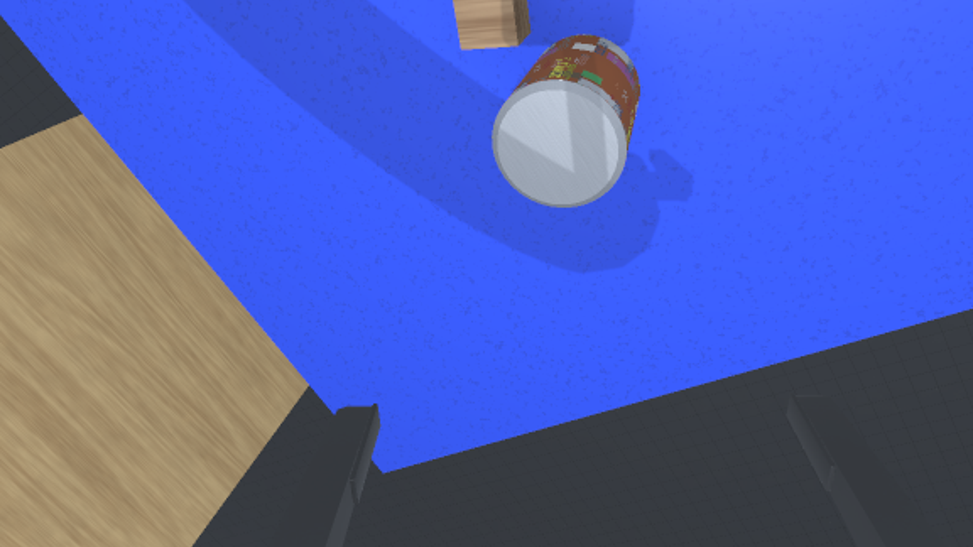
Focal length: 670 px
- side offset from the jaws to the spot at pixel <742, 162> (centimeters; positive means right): 13.4
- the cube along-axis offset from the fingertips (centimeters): 30.7
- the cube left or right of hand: left
